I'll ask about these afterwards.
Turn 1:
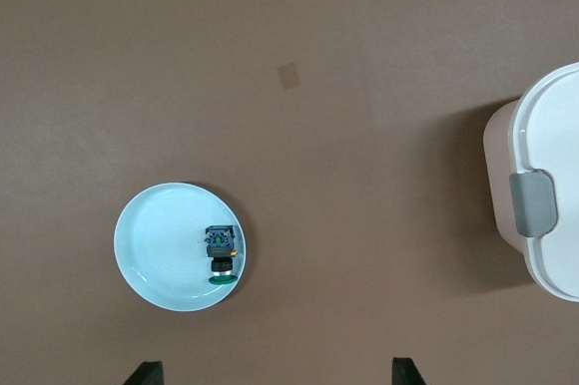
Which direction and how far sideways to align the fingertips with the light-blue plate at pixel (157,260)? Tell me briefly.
Roughly 20.2 centimeters left.
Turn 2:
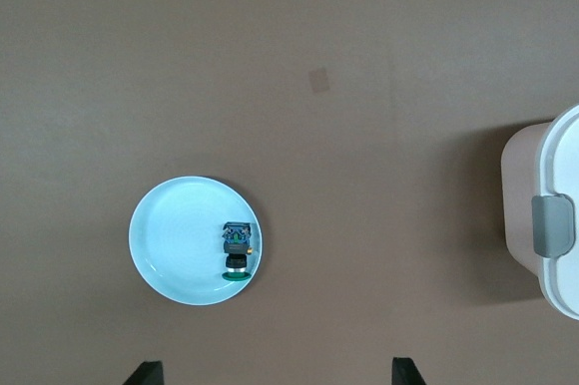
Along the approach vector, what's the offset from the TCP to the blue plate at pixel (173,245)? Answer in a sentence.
That'd be 38.7 centimeters.
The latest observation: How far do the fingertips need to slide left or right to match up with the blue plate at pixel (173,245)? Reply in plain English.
17.8 centimeters left to line up with the blue plate at pixel (173,245).
